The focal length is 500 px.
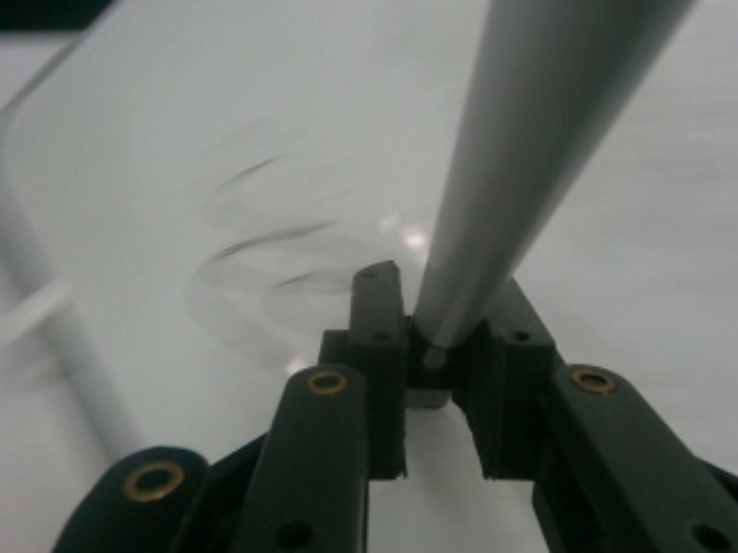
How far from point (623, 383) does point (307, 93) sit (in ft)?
0.442

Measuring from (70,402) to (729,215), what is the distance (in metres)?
0.210

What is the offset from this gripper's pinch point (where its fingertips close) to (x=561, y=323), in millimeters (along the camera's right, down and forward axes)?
(31, 4, 0)

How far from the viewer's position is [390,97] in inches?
6.01

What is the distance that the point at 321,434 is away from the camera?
61mm

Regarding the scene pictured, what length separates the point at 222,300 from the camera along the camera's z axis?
0.489 feet

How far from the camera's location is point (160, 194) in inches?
6.87

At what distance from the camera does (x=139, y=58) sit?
207 millimetres

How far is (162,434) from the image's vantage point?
0.461ft

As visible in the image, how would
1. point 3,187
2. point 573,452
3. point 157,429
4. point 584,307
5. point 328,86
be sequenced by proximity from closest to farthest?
point 573,452, point 584,307, point 157,429, point 328,86, point 3,187

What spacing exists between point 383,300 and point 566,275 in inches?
2.00

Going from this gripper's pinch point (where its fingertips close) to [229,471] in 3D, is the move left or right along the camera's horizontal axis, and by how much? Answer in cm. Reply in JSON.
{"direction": "left", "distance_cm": 3.0}

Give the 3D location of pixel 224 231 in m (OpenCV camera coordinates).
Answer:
(-0.045, -0.014, 0.158)

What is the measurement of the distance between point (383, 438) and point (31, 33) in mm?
467

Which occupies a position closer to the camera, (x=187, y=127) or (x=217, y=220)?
(x=217, y=220)

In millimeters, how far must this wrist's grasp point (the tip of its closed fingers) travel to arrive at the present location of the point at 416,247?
25

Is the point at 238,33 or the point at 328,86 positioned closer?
the point at 328,86

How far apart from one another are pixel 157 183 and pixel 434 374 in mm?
131

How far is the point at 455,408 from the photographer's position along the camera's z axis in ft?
0.311

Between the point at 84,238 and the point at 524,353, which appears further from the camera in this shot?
the point at 84,238

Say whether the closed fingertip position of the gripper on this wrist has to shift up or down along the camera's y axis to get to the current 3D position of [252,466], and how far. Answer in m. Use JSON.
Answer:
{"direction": "down", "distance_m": 0.019}

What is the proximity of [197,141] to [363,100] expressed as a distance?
62 mm

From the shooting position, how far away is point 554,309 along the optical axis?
0.114 metres

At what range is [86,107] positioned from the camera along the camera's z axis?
8.22 inches

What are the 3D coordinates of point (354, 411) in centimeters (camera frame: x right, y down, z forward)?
(-0.2, 1.7, 6.5)

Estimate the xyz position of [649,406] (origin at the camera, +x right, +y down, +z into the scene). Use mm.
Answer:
(36, 17, 64)

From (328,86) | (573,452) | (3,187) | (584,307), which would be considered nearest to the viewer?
(573,452)
